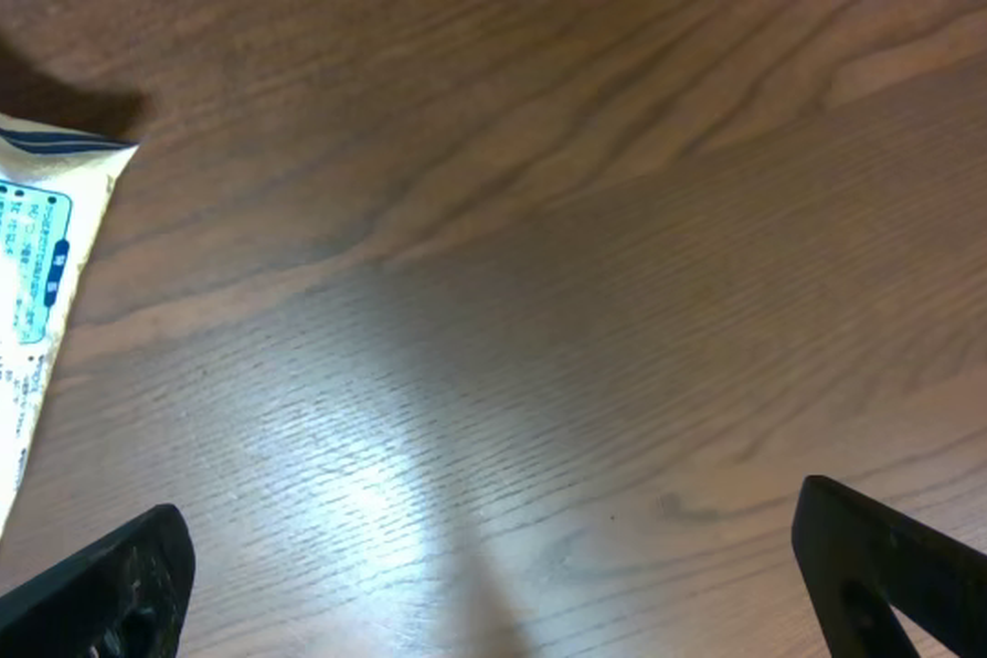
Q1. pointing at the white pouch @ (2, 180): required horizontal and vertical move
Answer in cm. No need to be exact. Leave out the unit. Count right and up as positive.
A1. [-16, 3]

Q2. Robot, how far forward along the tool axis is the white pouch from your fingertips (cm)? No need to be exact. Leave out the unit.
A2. 12

